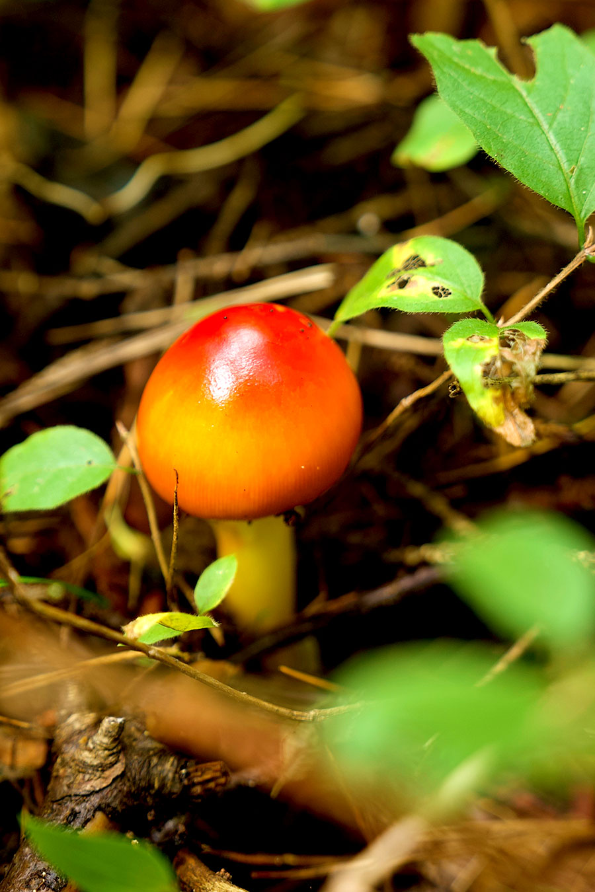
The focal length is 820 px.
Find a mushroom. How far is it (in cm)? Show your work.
Pixel: (249, 440)
Edges: (249, 306), (254, 632)
Span in pixels = √((254 - 249)² + (632 - 306)²) = 326 px
True span ≈ 7.1 cm
Depth = focal length × true span / span in pixels = 820 × 7.1 / 326 = 17.9 cm
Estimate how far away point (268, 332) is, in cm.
18.1
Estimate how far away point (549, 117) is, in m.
0.17
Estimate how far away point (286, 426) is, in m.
0.17
